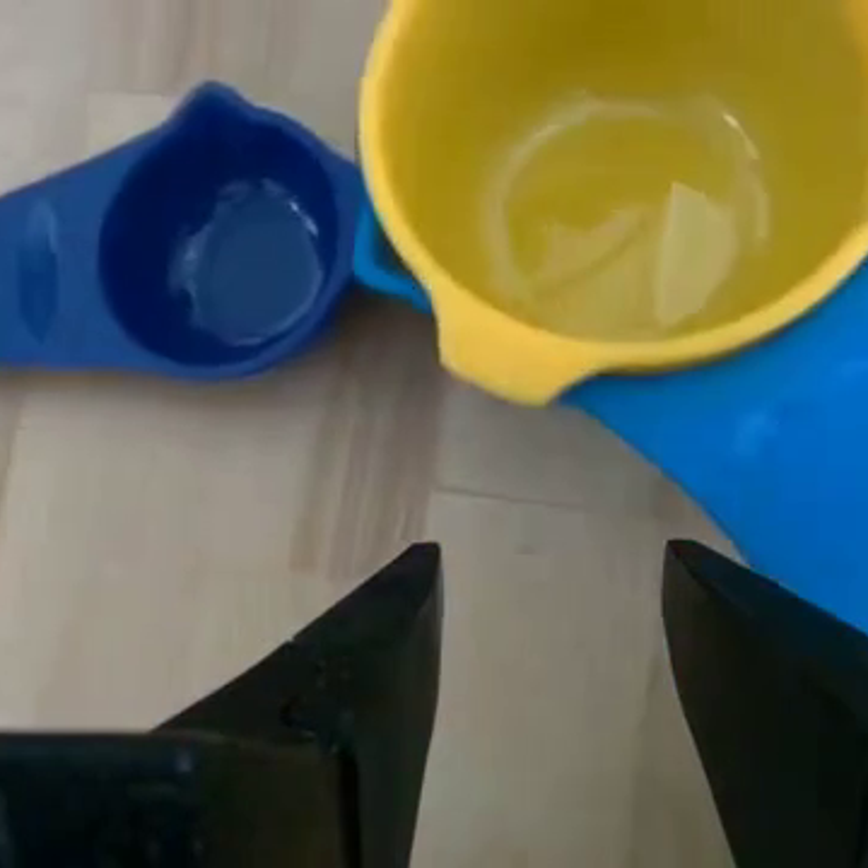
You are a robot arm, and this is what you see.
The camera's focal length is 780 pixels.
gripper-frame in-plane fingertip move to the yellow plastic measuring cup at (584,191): 0.8 cm to the right, 4.9 cm up
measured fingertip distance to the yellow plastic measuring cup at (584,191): 6.4 cm
